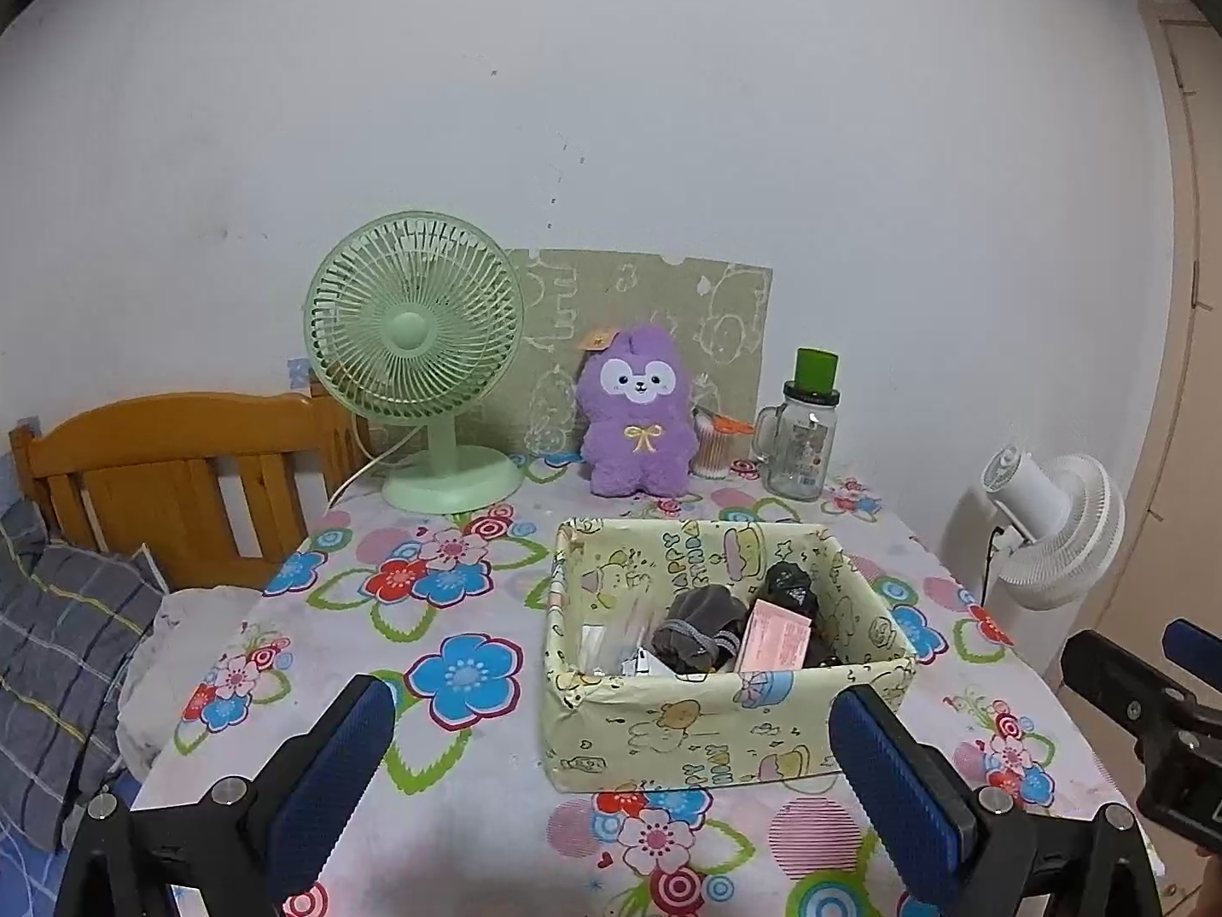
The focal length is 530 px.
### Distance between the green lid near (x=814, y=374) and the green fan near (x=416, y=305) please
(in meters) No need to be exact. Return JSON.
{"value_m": 0.45}

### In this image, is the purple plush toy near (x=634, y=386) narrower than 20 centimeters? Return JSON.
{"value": true}

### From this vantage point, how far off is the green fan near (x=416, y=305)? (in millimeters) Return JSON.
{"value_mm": 418}

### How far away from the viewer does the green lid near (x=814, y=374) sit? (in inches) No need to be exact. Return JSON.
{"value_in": 23}

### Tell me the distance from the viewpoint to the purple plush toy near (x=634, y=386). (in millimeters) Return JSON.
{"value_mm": 607}

